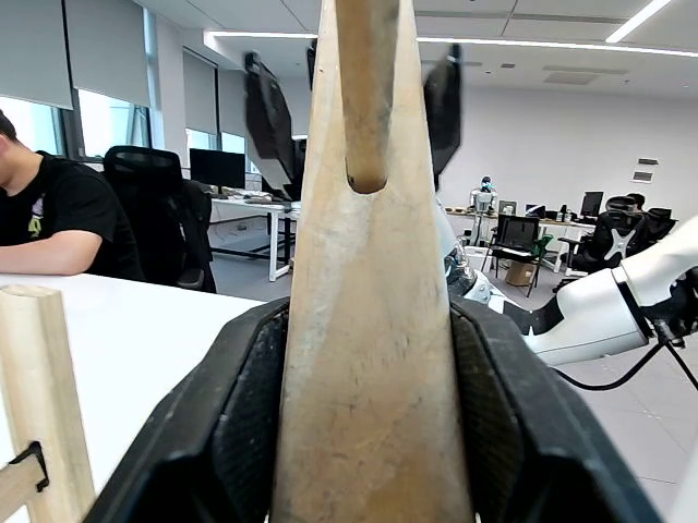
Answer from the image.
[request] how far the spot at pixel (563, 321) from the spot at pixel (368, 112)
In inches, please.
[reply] 13.4 inches
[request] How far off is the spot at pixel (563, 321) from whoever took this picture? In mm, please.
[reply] 331 millimetres
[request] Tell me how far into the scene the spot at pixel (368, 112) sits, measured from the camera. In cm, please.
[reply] 6.5 centimetres
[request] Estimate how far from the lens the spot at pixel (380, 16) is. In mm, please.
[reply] 52 millimetres
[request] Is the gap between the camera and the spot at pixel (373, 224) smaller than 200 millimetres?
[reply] yes
